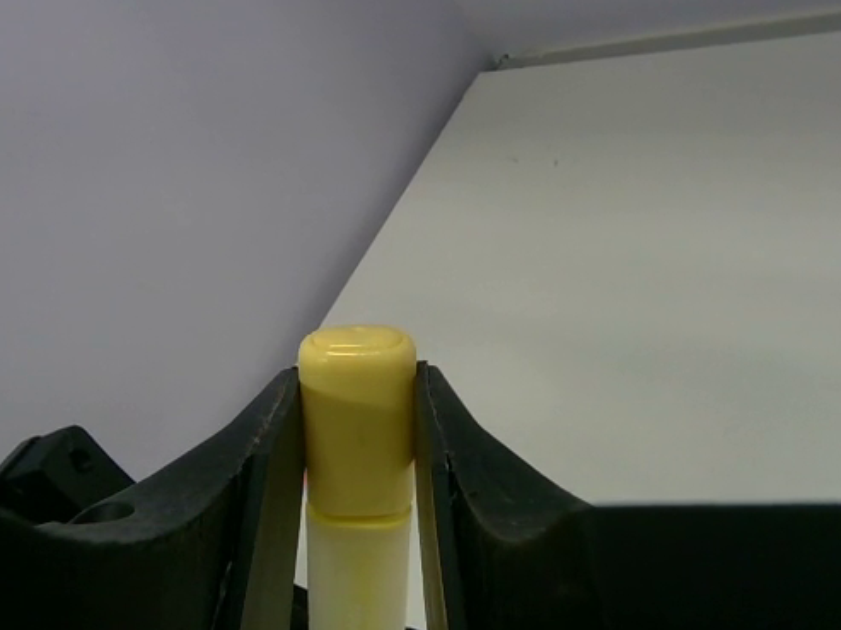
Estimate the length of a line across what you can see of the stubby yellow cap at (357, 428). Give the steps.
Real size ~ 4.2 cm
Endpoints: (357, 326), (357, 516)
Size in the image = 516 - 326 = 190 px
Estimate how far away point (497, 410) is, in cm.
50.9
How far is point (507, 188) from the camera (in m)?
0.65
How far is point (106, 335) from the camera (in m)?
0.60
